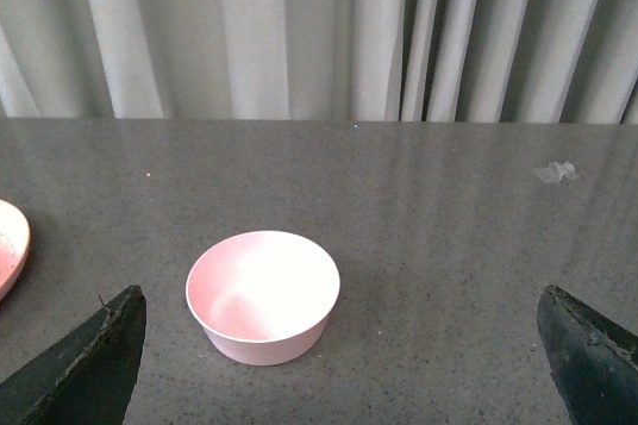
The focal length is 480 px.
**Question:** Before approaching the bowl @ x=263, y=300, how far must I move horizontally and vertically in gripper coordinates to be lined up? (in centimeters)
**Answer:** Shift 4.2 cm to the left and 21.5 cm down.

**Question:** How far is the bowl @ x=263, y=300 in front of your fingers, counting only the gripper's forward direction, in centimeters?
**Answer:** Approximately 23.1 cm.

